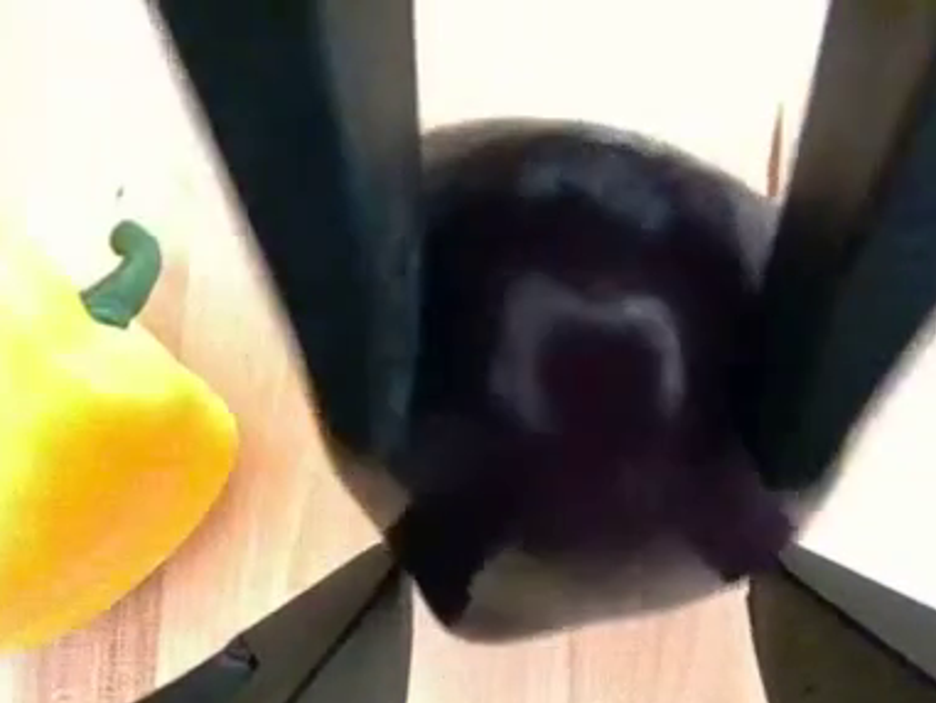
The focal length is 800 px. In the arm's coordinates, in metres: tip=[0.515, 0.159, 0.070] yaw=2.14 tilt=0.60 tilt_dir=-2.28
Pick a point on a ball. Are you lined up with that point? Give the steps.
Ball: pixel (573, 369)
Where the gripper would land if lowered straight down: (595, 577)
Offset right in the picture ≈ 0.002 m
Offset up in the picture ≈ 0.019 m
Picture right, in the arm's axes = (cos(yaw), sin(yaw)) = (cos(2.14), sin(2.14)) = (-0.539, 0.842)
Picture up, in the arm's axes = (-sin(yaw), cos(yaw)) = (-0.842, -0.539)
Move = offset right × picture right + offset up × picture up = 0.002 × (-0.539, 0.842) + 0.019 × (-0.842, -0.539) = (-0.017, -0.009) m
Target = tip + move = (0.515, 0.159) + (-0.017, -0.009) = (0.498, 0.150) m
Distance to move = √((-0.017)² + (-0.009)²) = 0.019 m
Lined up (within 0.02 m)? 0.019 < 0.02, so yes
